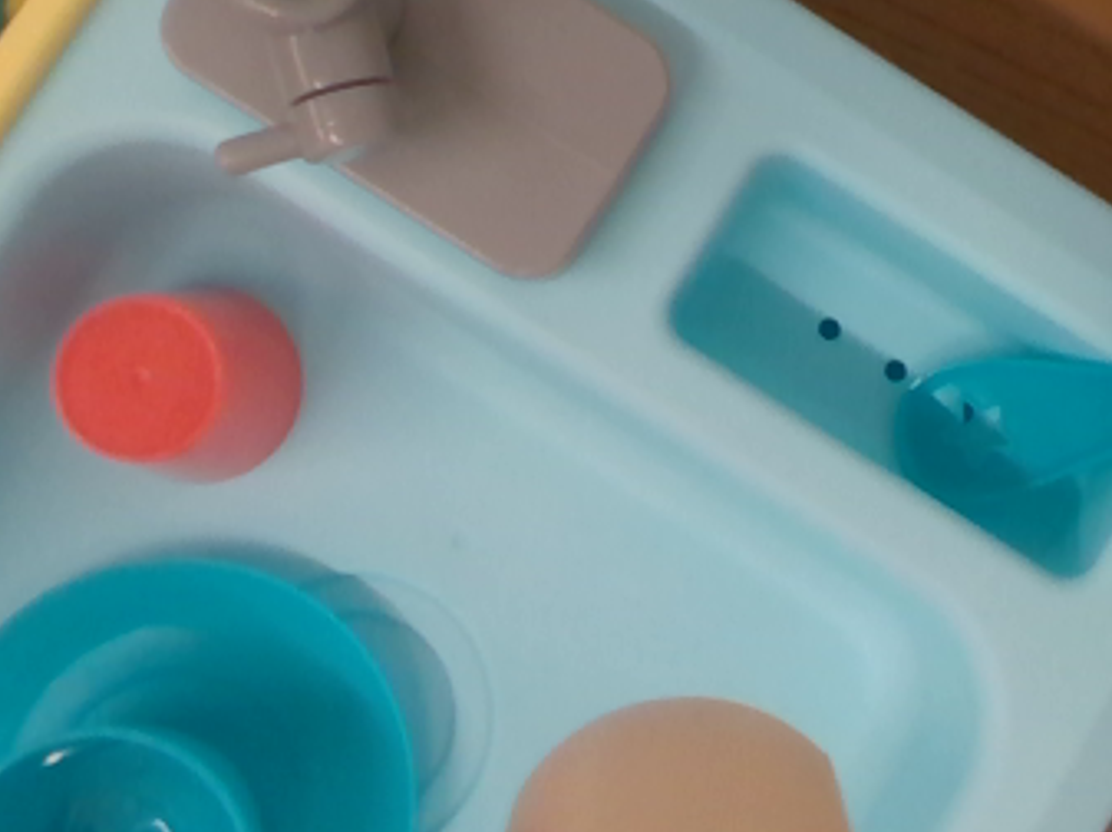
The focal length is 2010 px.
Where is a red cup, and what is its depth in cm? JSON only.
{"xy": [179, 381], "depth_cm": 37.2}
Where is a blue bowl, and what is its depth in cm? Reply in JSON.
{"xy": [321, 751], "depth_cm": 40.9}
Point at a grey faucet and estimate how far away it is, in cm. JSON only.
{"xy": [298, 24], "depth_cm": 31.5}
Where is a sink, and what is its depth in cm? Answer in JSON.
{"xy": [612, 520], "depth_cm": 42.6}
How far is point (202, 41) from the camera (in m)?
0.352
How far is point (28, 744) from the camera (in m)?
0.408
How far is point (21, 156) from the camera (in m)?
0.365
